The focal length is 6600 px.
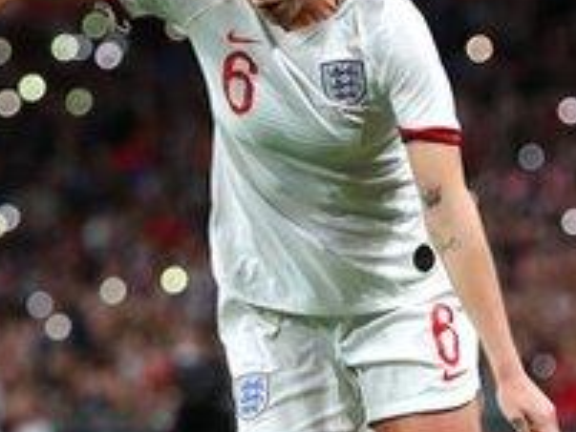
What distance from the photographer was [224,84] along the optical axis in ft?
51.9

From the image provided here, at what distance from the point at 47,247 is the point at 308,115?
58595 millimetres

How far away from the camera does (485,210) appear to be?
60.2 metres

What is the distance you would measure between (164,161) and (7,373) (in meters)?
13.7

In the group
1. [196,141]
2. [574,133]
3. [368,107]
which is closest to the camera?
[368,107]

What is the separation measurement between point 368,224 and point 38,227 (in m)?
60.2

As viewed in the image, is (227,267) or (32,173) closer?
(227,267)

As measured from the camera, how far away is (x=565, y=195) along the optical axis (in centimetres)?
5940

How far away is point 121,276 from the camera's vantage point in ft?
227

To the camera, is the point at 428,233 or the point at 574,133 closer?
the point at 428,233

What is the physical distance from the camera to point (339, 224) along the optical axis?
16.1 m

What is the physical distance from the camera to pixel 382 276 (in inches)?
638

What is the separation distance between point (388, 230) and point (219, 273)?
63 centimetres

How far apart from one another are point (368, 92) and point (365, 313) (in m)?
0.93

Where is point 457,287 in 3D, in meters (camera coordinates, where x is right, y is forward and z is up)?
(0.39, 15.37, -0.17)

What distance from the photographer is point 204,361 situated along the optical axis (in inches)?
1987

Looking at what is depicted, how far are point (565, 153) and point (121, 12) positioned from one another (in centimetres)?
4628

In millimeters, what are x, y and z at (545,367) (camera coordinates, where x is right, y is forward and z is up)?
(1974, 50487, -1163)

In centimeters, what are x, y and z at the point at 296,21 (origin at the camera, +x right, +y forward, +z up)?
(2, 1557, 46)

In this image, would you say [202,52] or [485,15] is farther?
[485,15]

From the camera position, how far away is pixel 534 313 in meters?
52.2

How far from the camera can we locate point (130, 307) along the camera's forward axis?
6359 cm

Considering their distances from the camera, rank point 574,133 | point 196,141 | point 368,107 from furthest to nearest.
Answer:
1. point 196,141
2. point 574,133
3. point 368,107
